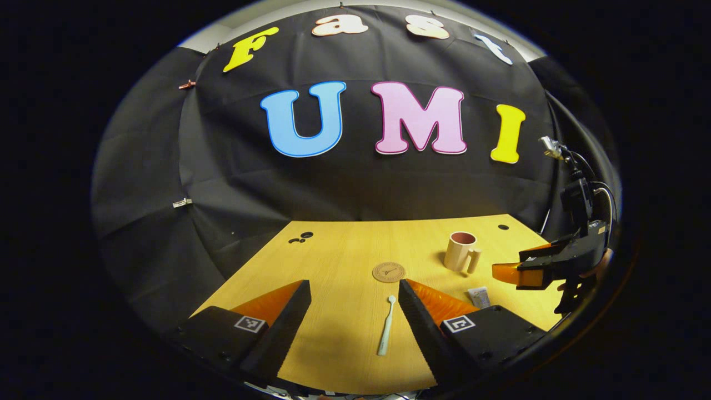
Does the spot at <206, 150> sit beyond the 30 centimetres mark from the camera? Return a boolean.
True
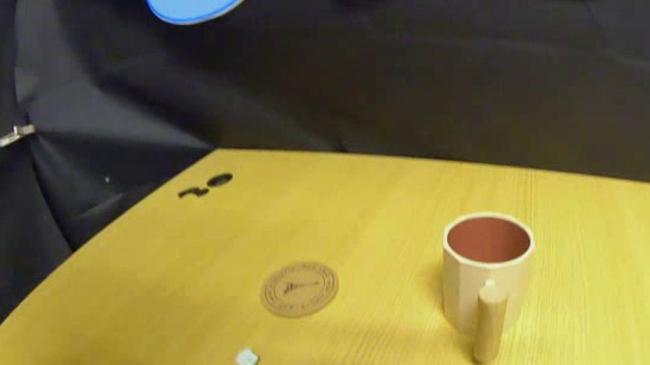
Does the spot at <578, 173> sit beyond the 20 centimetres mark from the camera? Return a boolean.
True
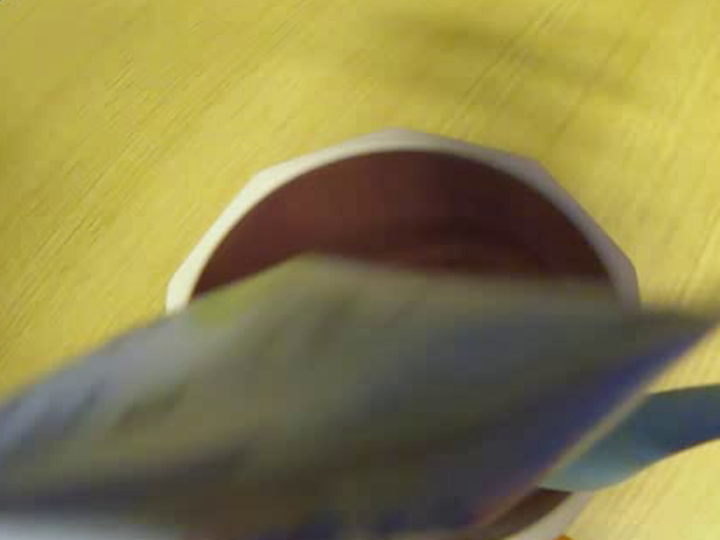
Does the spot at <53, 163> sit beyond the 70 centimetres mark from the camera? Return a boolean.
False
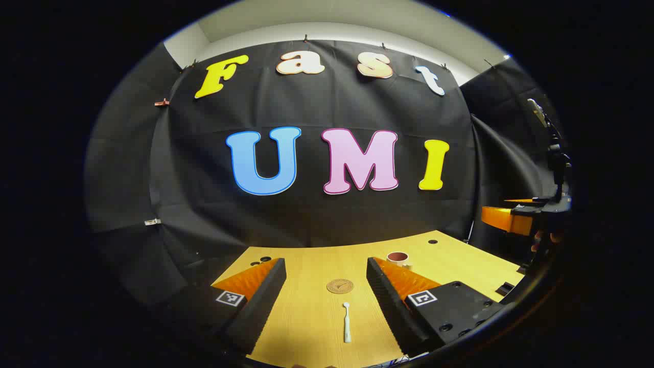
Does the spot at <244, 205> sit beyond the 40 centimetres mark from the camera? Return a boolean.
True
